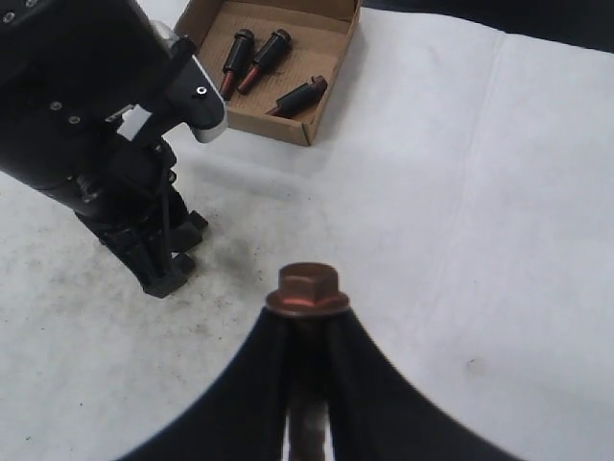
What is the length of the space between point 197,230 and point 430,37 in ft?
0.920

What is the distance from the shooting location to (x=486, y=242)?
37.5 centimetres

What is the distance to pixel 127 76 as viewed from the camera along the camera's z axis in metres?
0.219

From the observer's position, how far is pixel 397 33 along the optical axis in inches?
17.93

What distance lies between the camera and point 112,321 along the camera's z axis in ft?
1.296

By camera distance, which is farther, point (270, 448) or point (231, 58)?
point (231, 58)

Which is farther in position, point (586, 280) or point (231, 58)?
point (231, 58)

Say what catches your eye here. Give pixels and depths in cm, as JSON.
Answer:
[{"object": "cardboard box", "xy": [259, 119], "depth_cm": 40.6}]

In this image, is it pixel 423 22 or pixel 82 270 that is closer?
pixel 82 270

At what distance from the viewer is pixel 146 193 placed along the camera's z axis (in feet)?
0.949

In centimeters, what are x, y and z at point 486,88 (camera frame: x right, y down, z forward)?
(16.0, -10.7, 42.2)

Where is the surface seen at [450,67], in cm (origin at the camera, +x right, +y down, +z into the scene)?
(13.1, -13.0, 43.4)

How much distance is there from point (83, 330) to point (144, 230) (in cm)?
15.7

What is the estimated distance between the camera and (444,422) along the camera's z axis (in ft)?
0.230

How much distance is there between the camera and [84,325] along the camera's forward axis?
397 millimetres

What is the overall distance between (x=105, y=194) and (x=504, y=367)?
11.56 inches

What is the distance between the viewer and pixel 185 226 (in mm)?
351

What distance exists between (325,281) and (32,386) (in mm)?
381
